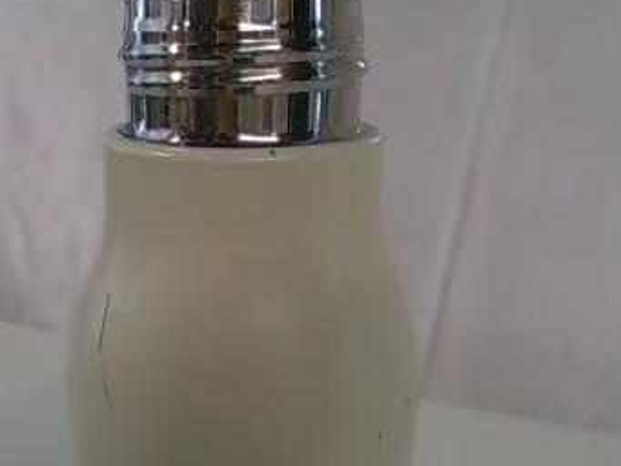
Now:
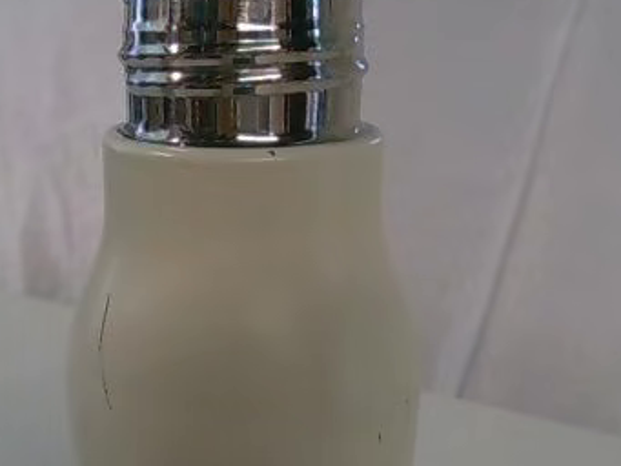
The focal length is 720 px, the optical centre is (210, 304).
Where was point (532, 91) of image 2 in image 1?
[469, 99]
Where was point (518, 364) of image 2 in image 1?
[473, 361]
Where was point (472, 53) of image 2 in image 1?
[410, 65]
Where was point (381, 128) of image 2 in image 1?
hidden
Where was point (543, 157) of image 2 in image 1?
[484, 161]
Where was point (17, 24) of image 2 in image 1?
out of view
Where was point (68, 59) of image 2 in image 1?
[19, 84]
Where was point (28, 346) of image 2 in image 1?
out of view
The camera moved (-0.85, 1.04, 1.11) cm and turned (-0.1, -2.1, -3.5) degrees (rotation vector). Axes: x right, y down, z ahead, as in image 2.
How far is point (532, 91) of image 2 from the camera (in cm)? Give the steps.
Match in image 1: (469, 99)
Lens distortion: small
Corrected for the turn = (469, 99) rotated by (0.1, 2.1, 3.5) degrees = (512, 112)
Shift in y = 112 - 91 = 21 px
Pixels from centre = 112 - 304 = -192 px
Depth = (focal length * move down - pixels from centre * move ahead) / shift = (720 * 1.04 - (-192) * 1.11) / 21 = (748.8 - (-213.12)) / 21 = 961.92 / 21 = 45.8 cm
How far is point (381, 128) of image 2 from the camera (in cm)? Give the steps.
Match in image 1: hidden, so can't triangulate
Depth by eye ≈ 50.9 cm
